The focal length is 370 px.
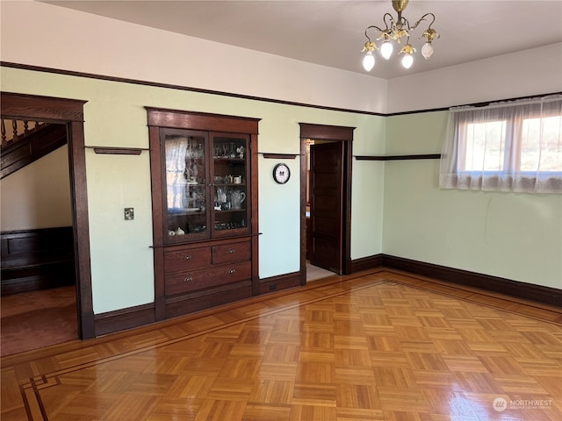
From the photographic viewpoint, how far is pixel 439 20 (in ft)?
11.7

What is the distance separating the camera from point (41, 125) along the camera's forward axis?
5.37 metres

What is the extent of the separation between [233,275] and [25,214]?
3.34 m

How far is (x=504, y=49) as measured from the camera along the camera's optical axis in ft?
14.5

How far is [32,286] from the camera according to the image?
5137 mm

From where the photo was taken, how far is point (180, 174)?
13.4 feet

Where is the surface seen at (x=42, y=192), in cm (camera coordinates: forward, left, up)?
(552, 356, 27)

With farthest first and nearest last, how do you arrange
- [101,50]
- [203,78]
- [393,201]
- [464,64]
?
[393,201] → [464,64] → [203,78] → [101,50]

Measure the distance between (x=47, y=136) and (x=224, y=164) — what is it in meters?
2.98

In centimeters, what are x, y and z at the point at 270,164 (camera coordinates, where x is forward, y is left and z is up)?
(474, 14, 59)

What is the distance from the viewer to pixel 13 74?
3.08 meters

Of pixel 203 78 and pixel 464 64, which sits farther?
pixel 464 64

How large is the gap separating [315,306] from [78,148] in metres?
3.02

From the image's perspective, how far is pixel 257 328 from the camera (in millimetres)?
3803

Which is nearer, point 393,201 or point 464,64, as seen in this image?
point 464,64

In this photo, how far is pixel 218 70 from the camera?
13.8 ft

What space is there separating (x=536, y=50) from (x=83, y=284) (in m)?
5.60

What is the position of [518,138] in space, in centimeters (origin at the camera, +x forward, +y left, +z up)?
(445, -286, 87)

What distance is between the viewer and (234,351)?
3.33 meters

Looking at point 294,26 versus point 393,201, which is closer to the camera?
point 294,26

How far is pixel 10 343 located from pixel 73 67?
104 inches

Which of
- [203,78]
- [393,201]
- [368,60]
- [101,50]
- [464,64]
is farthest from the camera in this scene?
[393,201]

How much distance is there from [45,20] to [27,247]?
3.50 m
